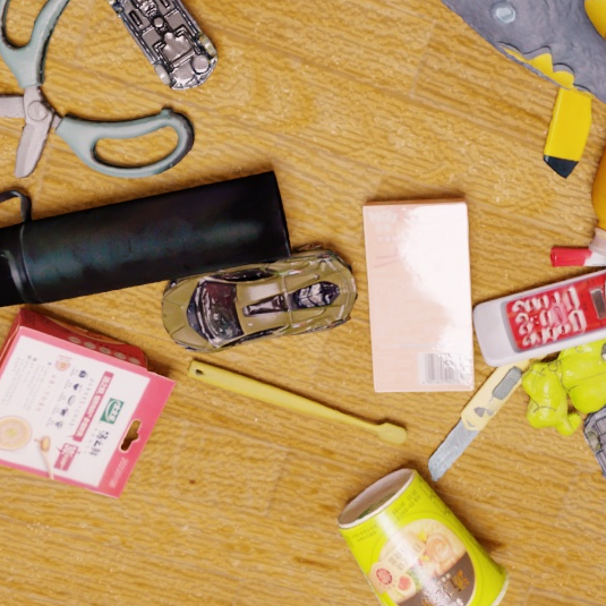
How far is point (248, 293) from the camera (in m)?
0.810
